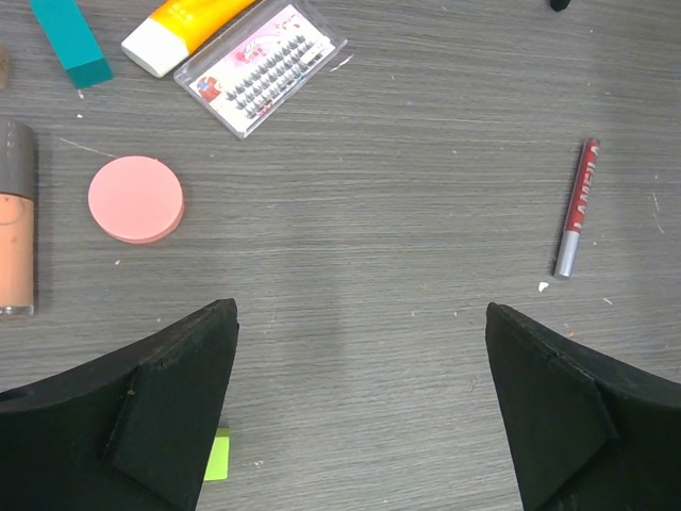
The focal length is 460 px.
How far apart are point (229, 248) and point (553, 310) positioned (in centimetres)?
25.9

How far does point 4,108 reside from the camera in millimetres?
305

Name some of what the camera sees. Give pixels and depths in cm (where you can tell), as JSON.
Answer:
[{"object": "pink round compact", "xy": [135, 199], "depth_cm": 29.6}, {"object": "clear lash palette", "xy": [263, 66]}, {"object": "orange tube", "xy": [188, 21], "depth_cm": 32.0}, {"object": "grey cap", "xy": [2, 157], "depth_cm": 27.5}, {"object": "teal block", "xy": [71, 43], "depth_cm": 29.7}, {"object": "red pencil", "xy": [577, 208], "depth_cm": 37.4}]

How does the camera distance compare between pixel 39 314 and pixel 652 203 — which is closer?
pixel 39 314

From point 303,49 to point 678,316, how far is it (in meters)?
0.395

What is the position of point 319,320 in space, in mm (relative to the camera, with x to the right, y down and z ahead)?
(-14, 46, 323)

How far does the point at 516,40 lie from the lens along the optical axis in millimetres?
403

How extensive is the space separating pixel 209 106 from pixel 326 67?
96 millimetres

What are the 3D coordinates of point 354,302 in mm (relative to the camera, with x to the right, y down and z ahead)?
(11, 34, 331)

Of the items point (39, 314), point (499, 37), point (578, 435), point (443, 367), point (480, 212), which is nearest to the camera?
point (578, 435)

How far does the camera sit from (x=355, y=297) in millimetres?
332

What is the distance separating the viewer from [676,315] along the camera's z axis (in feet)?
1.280

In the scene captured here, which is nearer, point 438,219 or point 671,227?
point 438,219

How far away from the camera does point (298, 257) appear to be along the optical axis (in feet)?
1.076

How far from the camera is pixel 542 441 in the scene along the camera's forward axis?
10.0cm

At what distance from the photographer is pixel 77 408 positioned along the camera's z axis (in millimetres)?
71

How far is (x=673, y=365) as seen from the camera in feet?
1.248
